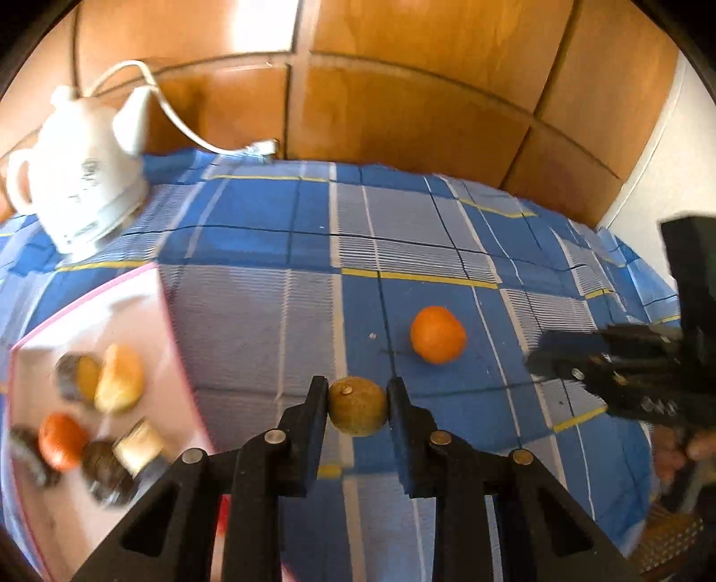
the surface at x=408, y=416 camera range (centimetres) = 9
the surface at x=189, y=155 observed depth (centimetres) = 32
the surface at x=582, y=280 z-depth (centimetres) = 30
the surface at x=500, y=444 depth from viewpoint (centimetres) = 17
